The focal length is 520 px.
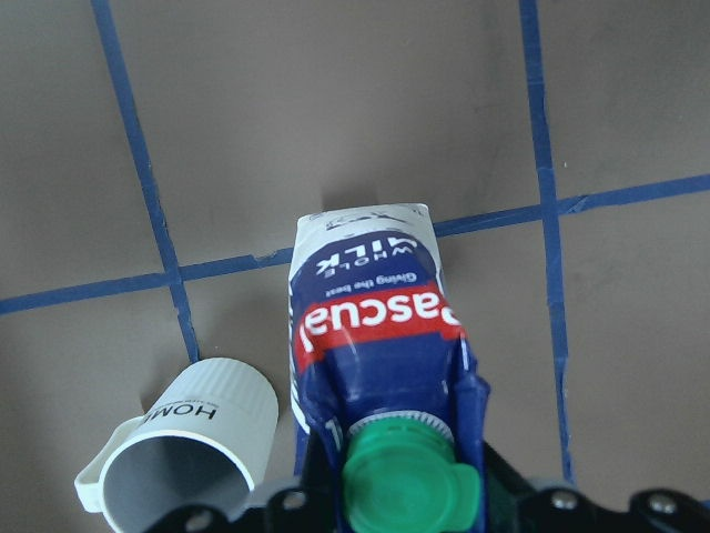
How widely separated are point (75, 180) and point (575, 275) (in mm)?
325

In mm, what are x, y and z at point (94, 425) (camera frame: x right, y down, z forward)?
(-189, 115, 371)

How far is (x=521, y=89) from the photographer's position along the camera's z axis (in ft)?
1.002

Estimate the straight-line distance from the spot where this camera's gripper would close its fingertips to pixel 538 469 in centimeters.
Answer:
25.8

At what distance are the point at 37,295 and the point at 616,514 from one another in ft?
1.188

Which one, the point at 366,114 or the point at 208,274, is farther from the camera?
the point at 208,274

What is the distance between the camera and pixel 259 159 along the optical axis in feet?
1.048

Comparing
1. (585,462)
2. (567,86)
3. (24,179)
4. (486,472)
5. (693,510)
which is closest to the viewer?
(693,510)

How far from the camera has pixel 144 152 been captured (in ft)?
1.051

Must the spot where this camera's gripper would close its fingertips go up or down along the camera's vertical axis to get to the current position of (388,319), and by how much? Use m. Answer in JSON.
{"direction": "up", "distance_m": 0.042}

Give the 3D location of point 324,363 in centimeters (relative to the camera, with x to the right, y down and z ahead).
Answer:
(-1.0, 2.9, 15.5)

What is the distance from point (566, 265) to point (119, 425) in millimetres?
329

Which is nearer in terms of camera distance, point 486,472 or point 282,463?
point 486,472

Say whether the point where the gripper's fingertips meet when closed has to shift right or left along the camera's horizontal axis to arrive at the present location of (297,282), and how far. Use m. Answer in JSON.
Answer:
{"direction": "left", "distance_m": 0.033}

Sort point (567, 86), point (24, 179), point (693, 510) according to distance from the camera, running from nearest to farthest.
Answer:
1. point (693, 510)
2. point (567, 86)
3. point (24, 179)

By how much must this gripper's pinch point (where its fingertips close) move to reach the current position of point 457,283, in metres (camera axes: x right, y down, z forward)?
(0.054, -0.046, 0.177)

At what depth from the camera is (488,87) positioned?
12.02 inches

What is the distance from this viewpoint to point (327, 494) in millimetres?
122

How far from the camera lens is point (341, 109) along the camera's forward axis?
1.019 ft

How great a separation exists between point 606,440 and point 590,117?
0.730 ft

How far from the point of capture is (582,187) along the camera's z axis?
12.57 inches

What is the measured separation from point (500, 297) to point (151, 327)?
235 millimetres

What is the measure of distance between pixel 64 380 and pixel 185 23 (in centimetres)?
25.3

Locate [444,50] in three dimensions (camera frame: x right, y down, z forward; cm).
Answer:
(5.1, -12.6, 30.1)

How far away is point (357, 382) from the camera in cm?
15.1

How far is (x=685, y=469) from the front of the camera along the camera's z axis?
0.369 metres

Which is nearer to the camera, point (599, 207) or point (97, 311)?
point (599, 207)
